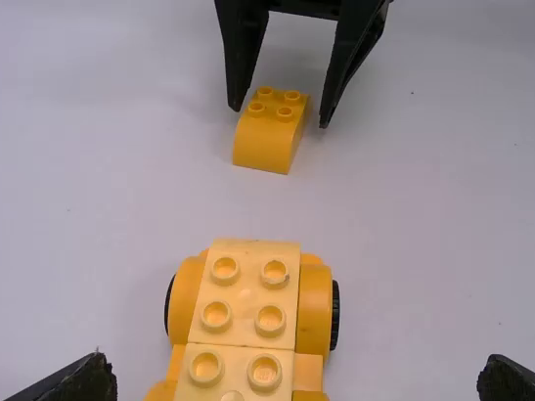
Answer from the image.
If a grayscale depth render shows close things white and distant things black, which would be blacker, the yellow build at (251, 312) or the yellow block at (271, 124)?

the yellow block

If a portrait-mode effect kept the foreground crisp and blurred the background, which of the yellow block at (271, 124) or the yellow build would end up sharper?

the yellow build

